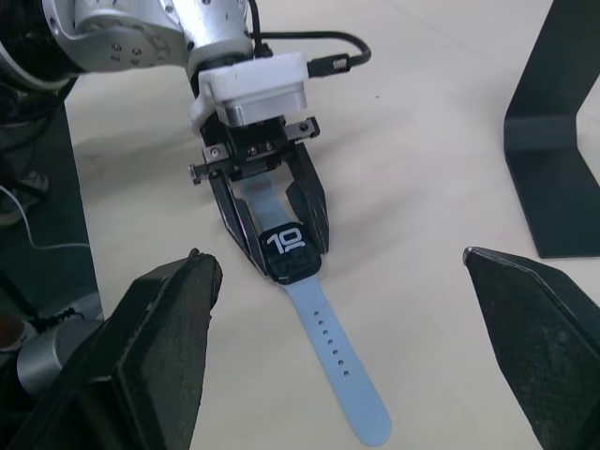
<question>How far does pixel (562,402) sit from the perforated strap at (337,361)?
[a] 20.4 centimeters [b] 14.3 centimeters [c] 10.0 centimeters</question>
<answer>[b] 14.3 centimeters</answer>
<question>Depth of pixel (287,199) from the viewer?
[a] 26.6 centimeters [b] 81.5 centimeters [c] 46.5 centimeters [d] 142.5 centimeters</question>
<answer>[a] 26.6 centimeters</answer>
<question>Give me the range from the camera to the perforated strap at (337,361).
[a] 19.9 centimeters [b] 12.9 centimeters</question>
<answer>[a] 19.9 centimeters</answer>
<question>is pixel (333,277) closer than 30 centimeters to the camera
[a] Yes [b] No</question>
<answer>[a] Yes</answer>
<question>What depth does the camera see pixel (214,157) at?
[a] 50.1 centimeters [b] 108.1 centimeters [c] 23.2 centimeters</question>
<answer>[c] 23.2 centimeters</answer>
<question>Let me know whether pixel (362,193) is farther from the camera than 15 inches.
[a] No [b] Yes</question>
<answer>[a] No</answer>
